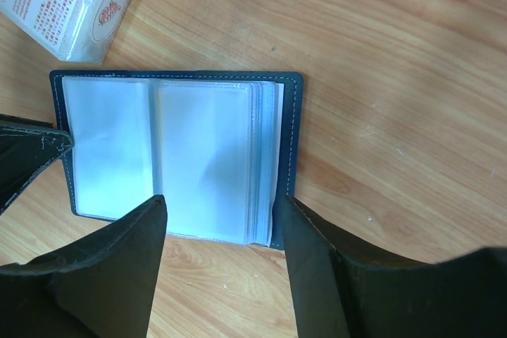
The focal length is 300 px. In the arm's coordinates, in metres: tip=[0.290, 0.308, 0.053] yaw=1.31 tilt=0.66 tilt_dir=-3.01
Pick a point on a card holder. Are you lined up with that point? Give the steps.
Card holder: at (189, 96)
Spot straight below the gripper: (226, 185)
Gap right in the image ≈ -0.020 m
Gap up in the image ≈ 0.051 m
Image right, in the arm's axes = (cos(yaw), sin(yaw)) = (cos(1.31), sin(1.31)) = (0.258, 0.966)
Image up, in the arm's axes = (-sin(yaw), cos(yaw)) = (-0.966, 0.258)
Move = gap right × image right + gap up × image up = -0.020 × (0.258, 0.966) + 0.051 × (-0.966, 0.258) = (-0.054, -0.006) m
Target = tip + move = (0.290, 0.308) + (-0.054, -0.006) = (0.236, 0.302) m
Distance to move = √((-0.054)² + (-0.006)²) = 0.054 m
Lined up (within 0.02 m)? 0.054 ≥ 0.02, so no
